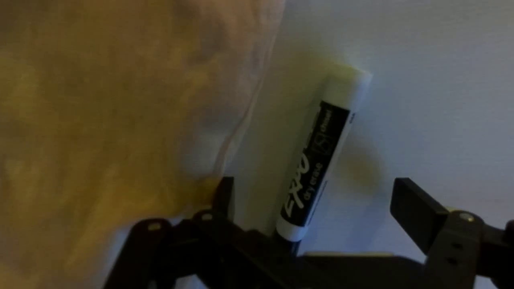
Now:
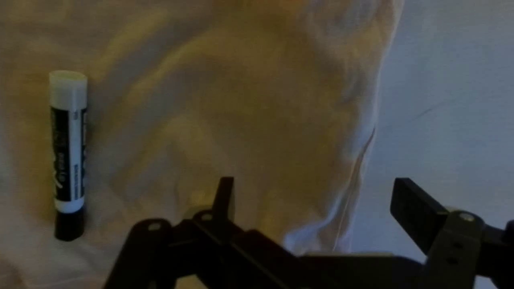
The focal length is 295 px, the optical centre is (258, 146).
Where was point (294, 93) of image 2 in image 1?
[145, 40]
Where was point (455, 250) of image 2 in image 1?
on the gripper
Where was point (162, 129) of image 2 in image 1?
out of view
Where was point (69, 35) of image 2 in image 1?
out of view
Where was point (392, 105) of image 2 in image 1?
[276, 88]
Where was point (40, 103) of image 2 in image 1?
out of view
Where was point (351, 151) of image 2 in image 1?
[212, 128]
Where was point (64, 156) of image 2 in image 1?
out of view
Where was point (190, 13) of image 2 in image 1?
out of view
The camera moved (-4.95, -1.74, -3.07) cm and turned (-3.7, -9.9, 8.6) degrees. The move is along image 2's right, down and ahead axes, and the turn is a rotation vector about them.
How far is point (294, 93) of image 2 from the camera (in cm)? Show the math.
Same point in image 1: (145, 40)
Lens distortion: small
Corrected for the turn = (145, 40) rotated by (3.7, 9.9, -8.6) degrees = (183, 38)
Shift in x = 183 − 294 = -111 px
Pixels from centre = 183 − 258 = -75 px
Depth = (focal length × move right − pixels from centre × move ahead) ÷ shift = (295 × (-4.95) − (-75) × (-3.07)) ÷ (-111) = (-1460.25 − 230.25) ÷ (-111) = -1690.5 ÷ (-111) = 15.2 cm
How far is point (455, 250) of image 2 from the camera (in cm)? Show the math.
Same point in image 1: it moves with the camera, so can't triangulate
Depth by eye ≈ 8.9 cm
